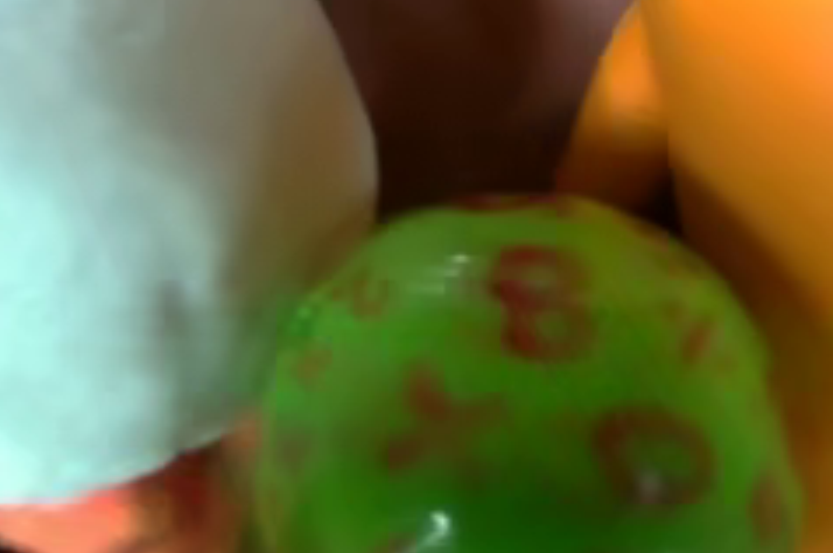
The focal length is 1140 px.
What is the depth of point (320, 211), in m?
0.14
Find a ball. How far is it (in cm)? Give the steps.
Location: (526, 502)
Edge pixels: (270, 550), (780, 426)
Apparent span = √((780 - 270)² + (550 - 426)²) = 525 px
Real span ≈ 5.7 cm
Distance from the camera = focal length × real span / apparent span = 1140 × 5.7 / 525 = 12.4 cm
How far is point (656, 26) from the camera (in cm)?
13.0
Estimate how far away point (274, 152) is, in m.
0.14
